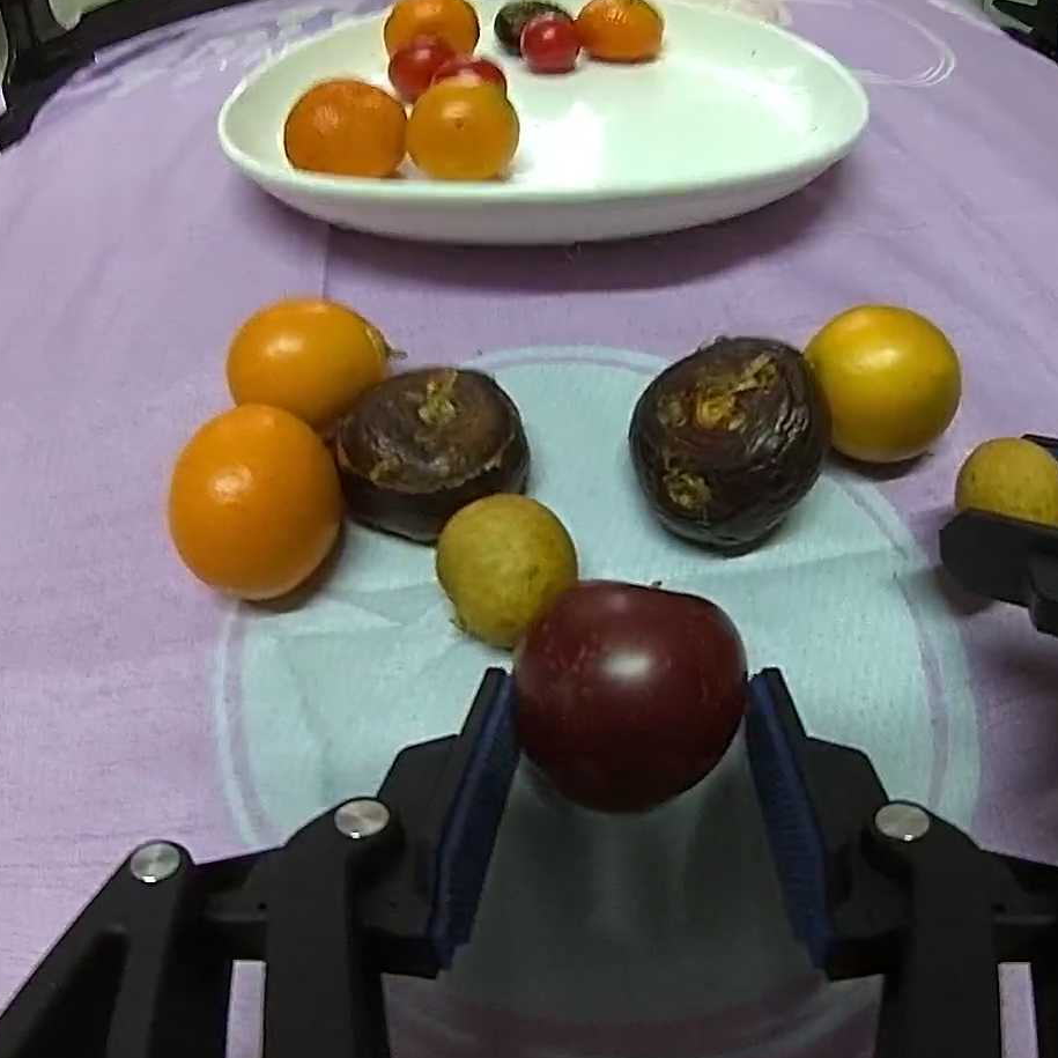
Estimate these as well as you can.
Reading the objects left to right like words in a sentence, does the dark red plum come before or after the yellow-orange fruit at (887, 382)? Before
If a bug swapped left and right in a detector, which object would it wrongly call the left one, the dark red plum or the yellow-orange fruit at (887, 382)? The yellow-orange fruit
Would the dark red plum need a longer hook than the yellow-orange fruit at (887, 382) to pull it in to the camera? No
